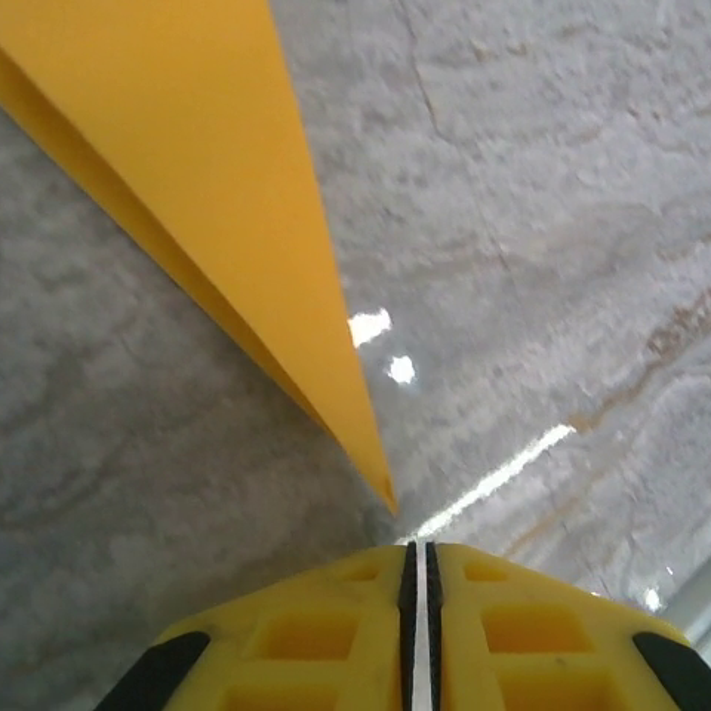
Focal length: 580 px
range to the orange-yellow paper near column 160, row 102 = 53 millimetres
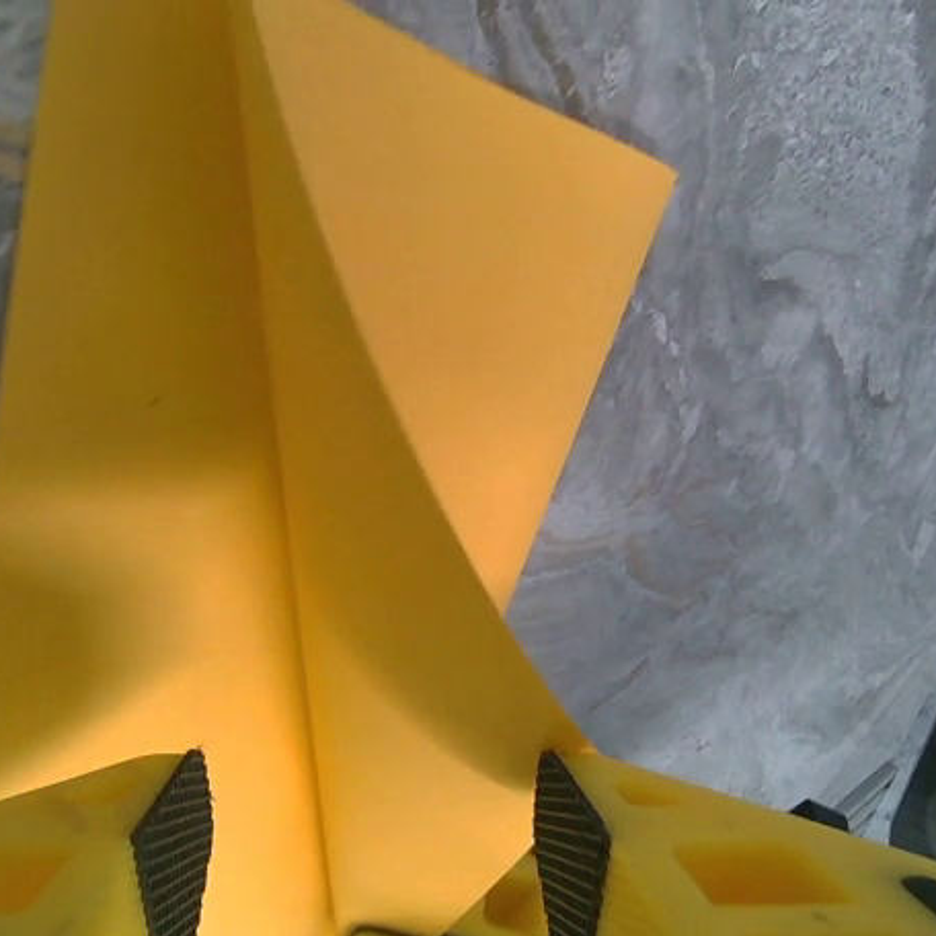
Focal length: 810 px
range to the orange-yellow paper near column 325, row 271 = 95 millimetres
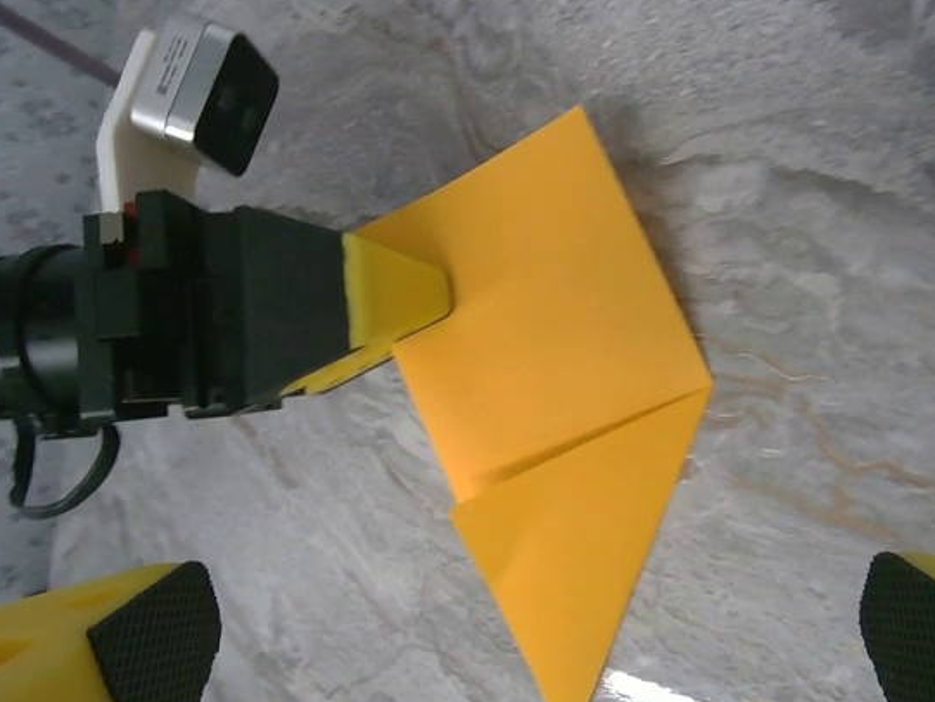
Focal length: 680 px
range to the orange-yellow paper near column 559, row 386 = 225 millimetres
